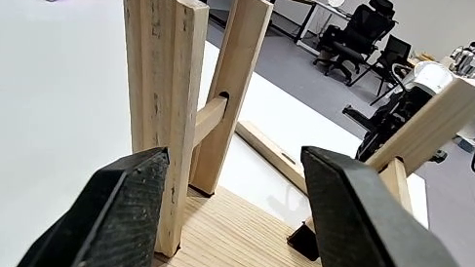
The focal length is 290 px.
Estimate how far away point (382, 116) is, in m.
0.363
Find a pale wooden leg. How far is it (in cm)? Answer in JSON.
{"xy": [251, 13], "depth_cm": 26.2}
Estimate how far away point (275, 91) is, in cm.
75.0
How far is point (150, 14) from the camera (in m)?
0.131
